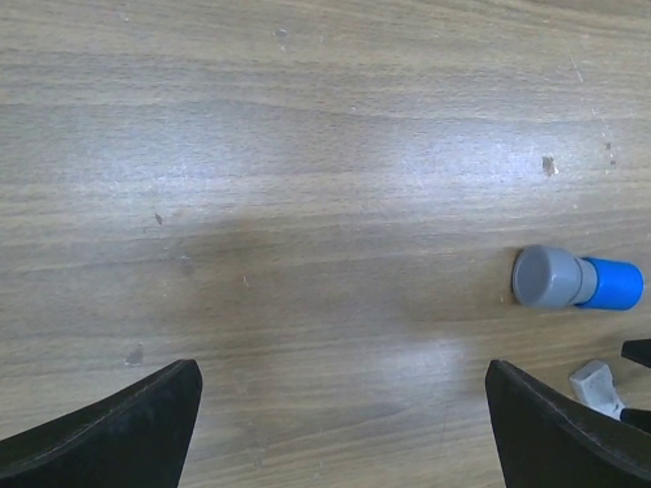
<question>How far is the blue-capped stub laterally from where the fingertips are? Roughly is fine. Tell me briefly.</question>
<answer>14 cm right, approximately.</answer>
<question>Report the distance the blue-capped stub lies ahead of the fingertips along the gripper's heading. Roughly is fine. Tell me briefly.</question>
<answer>Around 10 cm to go.</answer>
